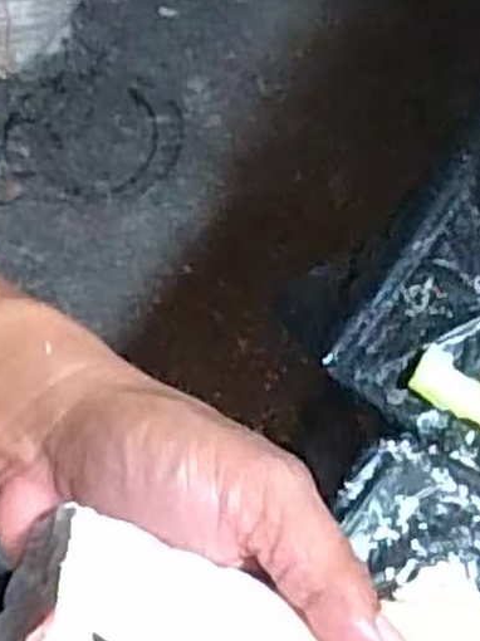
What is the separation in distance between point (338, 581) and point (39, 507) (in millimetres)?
89

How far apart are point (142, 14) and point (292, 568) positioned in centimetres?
143.6

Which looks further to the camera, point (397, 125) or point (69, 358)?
point (397, 125)

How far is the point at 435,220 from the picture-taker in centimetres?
62.4

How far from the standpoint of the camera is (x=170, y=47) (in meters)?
1.529

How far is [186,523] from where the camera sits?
0.259m

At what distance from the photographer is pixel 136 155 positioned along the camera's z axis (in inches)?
57.93

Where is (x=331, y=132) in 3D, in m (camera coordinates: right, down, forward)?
(0.141, -0.287, 1.470)

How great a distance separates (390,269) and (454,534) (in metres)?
0.174

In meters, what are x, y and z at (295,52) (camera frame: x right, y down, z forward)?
(0.092, -0.432, 1.558)

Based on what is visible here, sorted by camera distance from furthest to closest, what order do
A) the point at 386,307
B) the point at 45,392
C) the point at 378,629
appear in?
the point at 386,307 > the point at 45,392 > the point at 378,629

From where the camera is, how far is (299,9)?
1612 millimetres

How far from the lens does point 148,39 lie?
1543 millimetres

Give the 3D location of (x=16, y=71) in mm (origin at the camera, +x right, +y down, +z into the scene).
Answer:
(-344, -387, 1534)

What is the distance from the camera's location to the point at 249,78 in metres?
1.532

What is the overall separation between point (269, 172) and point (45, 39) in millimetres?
412

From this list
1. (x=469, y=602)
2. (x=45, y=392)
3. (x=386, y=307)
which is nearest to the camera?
(x=45, y=392)

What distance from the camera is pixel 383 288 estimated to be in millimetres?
600

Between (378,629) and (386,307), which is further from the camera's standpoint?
(386,307)

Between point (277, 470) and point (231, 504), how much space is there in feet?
0.052

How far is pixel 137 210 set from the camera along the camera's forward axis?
1.463m

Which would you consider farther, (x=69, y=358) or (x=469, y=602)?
(x=469, y=602)

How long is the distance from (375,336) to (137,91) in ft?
3.321
